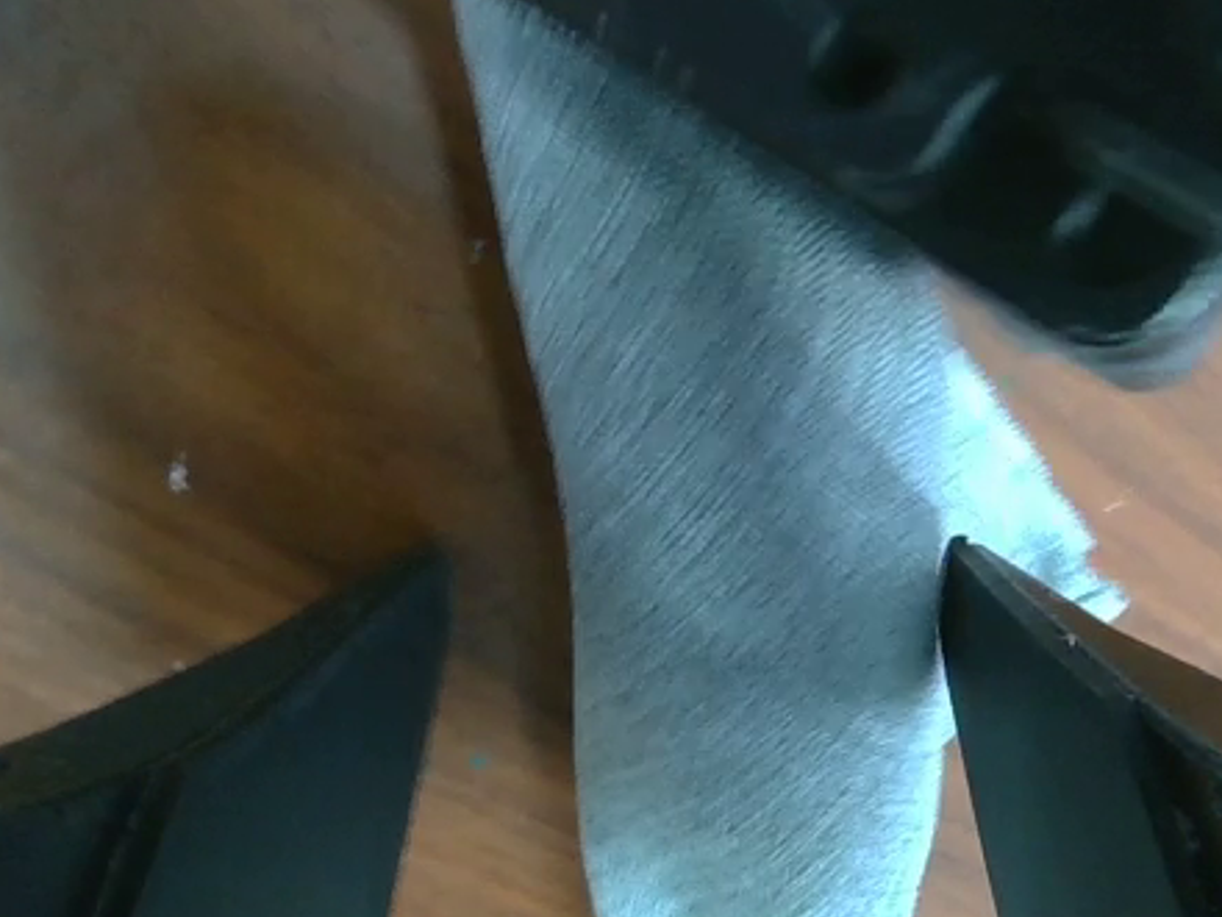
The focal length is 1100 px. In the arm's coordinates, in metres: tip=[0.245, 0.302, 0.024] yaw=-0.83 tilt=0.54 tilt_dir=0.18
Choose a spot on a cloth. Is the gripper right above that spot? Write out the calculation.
Cloth: at (776, 432)
Spot straight below the gripper: (687, 568)
Error right in the image ≈ 0.012 m
Error up in the image ≈ 0.019 m
Image right, in the arm's axes = (cos(yaw), sin(yaw)) = (cos(-0.83), sin(-0.83)) = (0.675, -0.738)
Image up, in the arm's axes = (-sin(yaw), cos(yaw)) = (0.738, 0.675)
Move = error right · image right + error up · image up = 0.012 · (0.675, -0.738) + 0.019 · (0.738, 0.675) = (0.022, 0.004) m
New position = tip + move = (0.245, 0.302) + (0.022, 0.004) = (0.267, 0.306) m
Distance to move = √(0.022² + 0.004²) = 0.022 m
Lined up (within 0.02 m)? 0.022 ≥ 0.02, so no
